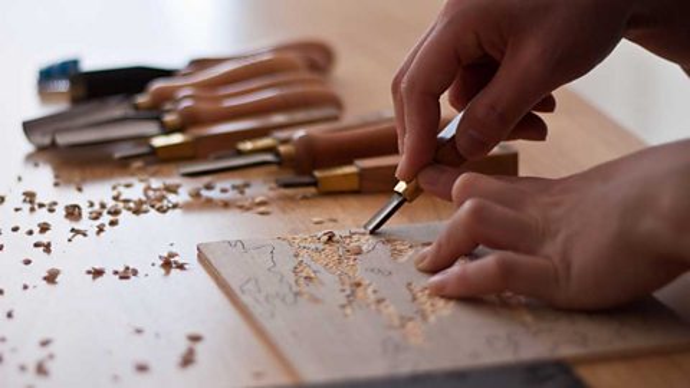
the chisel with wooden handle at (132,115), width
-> 1.0 inches
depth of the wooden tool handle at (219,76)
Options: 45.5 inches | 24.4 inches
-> 45.5 inches
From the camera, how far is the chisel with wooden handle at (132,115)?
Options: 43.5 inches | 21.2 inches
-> 43.5 inches
